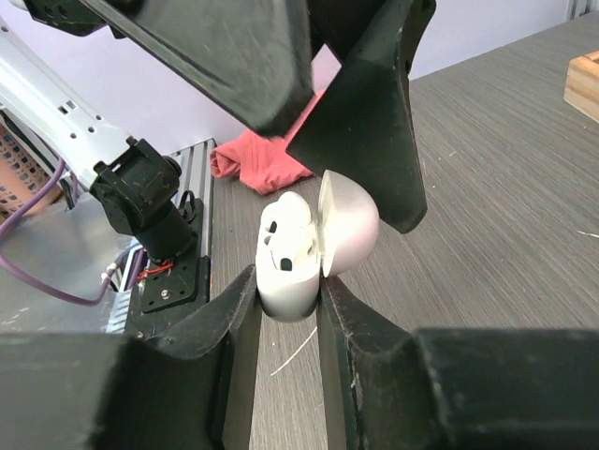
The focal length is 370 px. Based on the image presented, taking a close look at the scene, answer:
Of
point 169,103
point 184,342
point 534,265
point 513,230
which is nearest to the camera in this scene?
point 184,342

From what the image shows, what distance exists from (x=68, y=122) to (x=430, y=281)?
38.4 centimetres

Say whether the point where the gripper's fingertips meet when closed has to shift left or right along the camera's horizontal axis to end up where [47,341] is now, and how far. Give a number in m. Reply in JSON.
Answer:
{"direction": "left", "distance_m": 0.021}

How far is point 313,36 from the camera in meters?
0.162

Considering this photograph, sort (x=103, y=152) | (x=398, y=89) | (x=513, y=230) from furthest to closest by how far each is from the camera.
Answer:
(x=103, y=152), (x=513, y=230), (x=398, y=89)

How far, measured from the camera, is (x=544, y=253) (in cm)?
32.4

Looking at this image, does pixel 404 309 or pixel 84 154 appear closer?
pixel 404 309

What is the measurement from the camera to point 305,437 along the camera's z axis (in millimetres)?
277

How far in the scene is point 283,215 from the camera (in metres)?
0.130

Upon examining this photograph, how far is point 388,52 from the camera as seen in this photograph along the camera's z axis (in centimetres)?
15.2

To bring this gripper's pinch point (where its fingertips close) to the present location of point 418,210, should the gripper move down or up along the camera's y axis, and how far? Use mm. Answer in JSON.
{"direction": "up", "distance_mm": 24}

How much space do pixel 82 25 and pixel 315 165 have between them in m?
0.183

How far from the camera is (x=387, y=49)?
15.2 centimetres

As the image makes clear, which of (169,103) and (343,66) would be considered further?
(169,103)

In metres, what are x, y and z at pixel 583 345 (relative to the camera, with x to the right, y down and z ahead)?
(0.026, 0.011, 0.033)

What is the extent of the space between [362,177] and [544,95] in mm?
494

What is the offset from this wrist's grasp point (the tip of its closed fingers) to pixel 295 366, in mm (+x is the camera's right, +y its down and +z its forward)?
(3, 102, 173)

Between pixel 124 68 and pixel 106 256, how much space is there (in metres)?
0.327

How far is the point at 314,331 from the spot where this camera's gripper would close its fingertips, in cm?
20.7

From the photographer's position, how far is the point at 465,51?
2.222 feet

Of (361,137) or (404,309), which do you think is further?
(404,309)

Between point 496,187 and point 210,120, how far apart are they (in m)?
0.518

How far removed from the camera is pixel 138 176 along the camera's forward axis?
0.392m

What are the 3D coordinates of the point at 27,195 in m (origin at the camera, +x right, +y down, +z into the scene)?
(-0.515, -0.065, 0.702)

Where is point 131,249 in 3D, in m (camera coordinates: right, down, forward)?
(-0.238, 0.030, 0.534)

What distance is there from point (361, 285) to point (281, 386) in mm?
121

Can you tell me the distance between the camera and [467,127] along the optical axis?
19.46 inches
